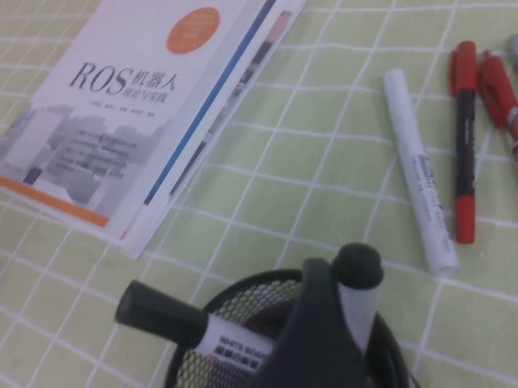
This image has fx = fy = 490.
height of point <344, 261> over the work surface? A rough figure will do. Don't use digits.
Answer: Thirteen centimetres
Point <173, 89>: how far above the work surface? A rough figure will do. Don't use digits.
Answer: Three centimetres
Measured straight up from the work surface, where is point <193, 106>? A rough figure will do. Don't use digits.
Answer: Three centimetres
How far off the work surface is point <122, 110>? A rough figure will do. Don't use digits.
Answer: Four centimetres
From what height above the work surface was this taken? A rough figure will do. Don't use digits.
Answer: Twenty-seven centimetres
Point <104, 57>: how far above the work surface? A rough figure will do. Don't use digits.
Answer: Four centimetres
